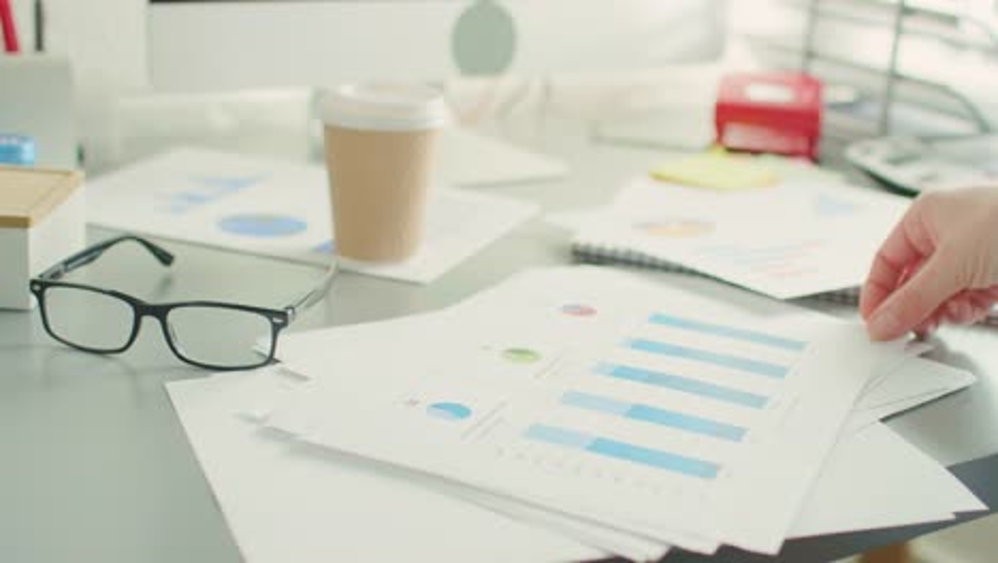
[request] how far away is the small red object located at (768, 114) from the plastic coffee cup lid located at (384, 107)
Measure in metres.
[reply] 0.438 m.
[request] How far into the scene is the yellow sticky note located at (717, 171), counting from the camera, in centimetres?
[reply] 139.4 cm.
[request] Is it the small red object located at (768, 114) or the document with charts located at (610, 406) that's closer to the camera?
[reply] The document with charts.
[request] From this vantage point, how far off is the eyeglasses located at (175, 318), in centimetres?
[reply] 109.5 cm.
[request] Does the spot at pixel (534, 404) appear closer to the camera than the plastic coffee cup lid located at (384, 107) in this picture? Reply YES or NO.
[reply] YES.
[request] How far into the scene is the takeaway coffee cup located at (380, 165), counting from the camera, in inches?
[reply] 45.7 in.
